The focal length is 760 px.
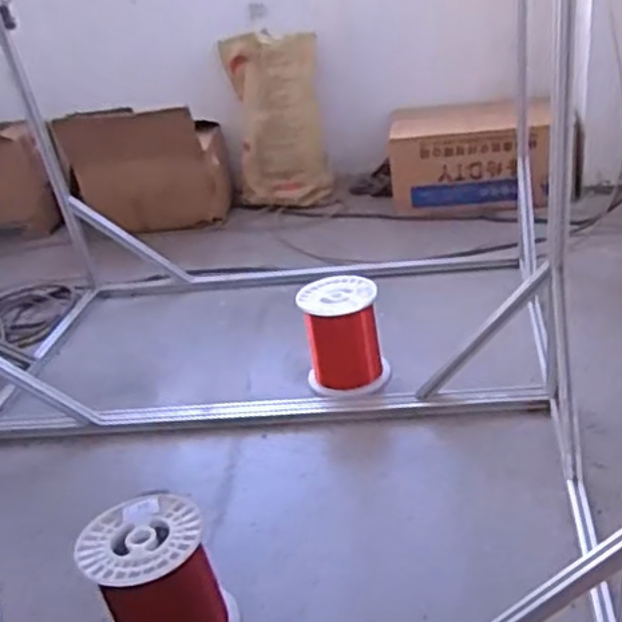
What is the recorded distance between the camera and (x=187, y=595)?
118.2cm

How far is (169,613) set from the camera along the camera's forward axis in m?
1.18

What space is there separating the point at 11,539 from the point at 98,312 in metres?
1.02

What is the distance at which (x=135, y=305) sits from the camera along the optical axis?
243.8cm

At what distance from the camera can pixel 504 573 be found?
48.06 inches

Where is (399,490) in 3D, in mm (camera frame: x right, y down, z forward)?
(187, 382, 1553)

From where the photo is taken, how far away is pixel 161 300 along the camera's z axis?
2.41 meters

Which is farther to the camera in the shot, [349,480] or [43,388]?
[43,388]

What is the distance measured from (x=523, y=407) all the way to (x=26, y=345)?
1.44 meters

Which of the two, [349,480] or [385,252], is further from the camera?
[385,252]

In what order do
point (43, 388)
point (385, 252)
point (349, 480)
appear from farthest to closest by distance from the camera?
point (385, 252)
point (43, 388)
point (349, 480)

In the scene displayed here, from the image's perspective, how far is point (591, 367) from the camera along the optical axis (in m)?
1.80

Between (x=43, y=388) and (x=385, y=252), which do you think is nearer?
(x=43, y=388)

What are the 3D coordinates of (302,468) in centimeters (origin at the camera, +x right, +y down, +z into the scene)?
(-1.7, 35.5, 165.7)

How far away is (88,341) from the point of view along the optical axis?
231.6 centimetres

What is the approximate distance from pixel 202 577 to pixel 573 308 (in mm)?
1353

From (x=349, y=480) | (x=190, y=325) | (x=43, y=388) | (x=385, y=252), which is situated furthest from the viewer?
(x=385, y=252)

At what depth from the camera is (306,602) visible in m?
1.28

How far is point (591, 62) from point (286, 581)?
199.5 cm

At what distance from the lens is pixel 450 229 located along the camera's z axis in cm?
271.3

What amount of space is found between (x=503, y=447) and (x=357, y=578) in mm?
528

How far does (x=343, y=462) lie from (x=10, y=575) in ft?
2.31

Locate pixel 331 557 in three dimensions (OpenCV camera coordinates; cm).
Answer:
(3.6, 46.4, 136.7)
